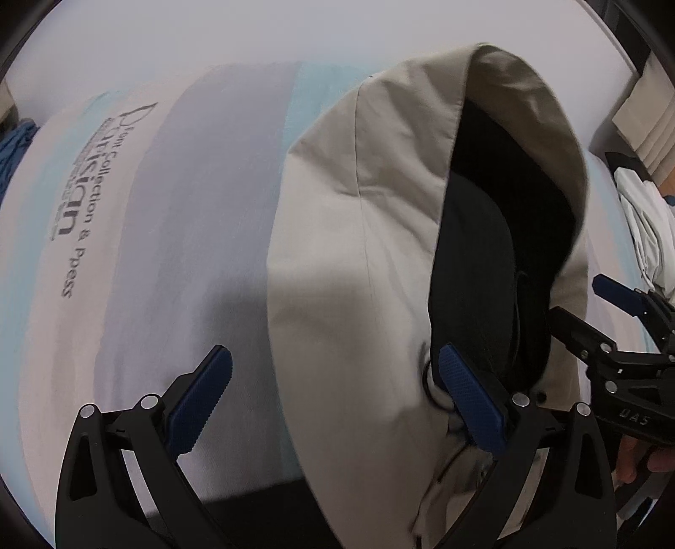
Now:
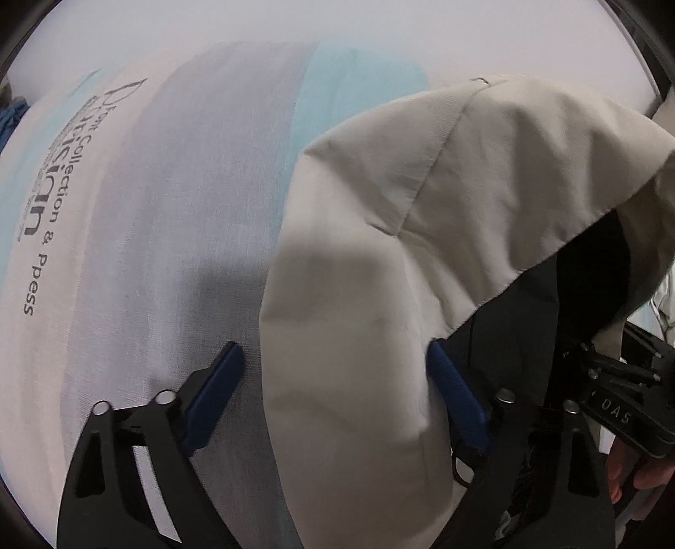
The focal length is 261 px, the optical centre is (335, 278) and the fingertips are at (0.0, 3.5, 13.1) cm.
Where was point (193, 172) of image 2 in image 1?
[209, 177]
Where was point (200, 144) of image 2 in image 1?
[212, 156]
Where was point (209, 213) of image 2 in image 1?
[225, 208]
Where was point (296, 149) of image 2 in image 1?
[287, 152]
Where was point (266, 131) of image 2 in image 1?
[264, 141]
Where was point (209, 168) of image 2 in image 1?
[221, 173]
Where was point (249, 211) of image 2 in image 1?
[255, 203]
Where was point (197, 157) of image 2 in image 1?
[211, 165]
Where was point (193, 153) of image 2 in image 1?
[207, 163]
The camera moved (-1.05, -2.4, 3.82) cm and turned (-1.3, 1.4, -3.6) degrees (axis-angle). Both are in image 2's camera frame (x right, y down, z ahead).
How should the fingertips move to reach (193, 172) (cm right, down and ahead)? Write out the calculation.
In image 1: (209, 177)
Lens distortion: too large to triangulate
Depth ~ 13.2 cm
Right of the camera ~ -8.6 cm
Down from the camera ~ -6.4 cm
From the fingertips = (right, down, depth) - fingertips = (-8.6, -6.4, 13.2) - (0.0, 3.5, 13.1) = (-8.6, -9.9, 0.1) cm
Would closing now pinch that exact spot? no
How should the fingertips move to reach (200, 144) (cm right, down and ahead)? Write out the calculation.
In image 1: (212, 156)
Lens distortion: too large to triangulate
Depth ~ 14.0 cm
Right of the camera ~ -8.9 cm
Down from the camera ~ -8.9 cm
From the fingertips = (right, down, depth) - fingertips = (-8.9, -8.9, 14.0) - (0.0, 3.5, 13.1) = (-8.9, -12.4, 0.9) cm
Would closing now pinch that exact spot? no
